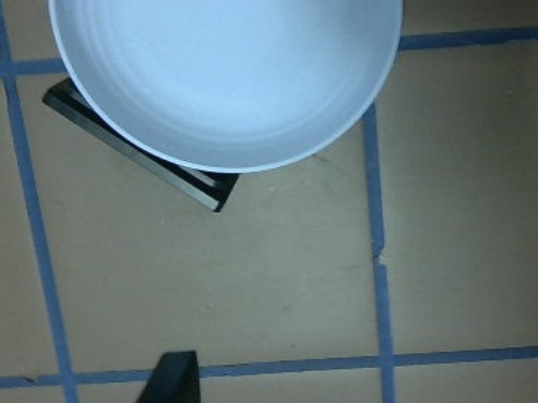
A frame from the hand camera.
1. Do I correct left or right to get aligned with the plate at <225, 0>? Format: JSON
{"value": "left"}
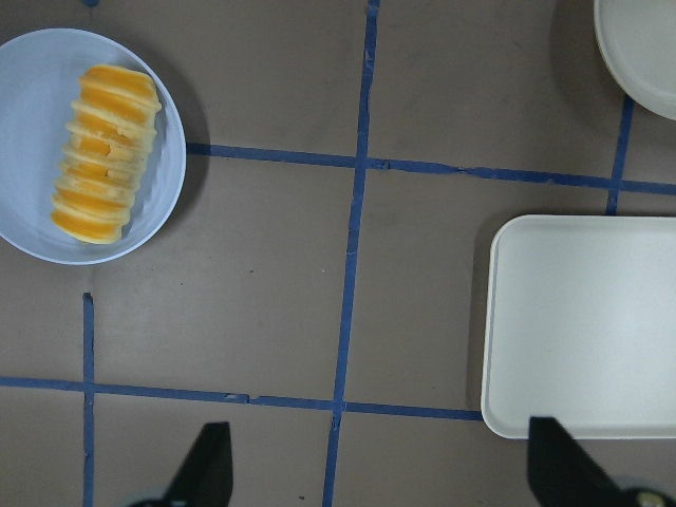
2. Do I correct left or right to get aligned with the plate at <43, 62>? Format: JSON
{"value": "left"}
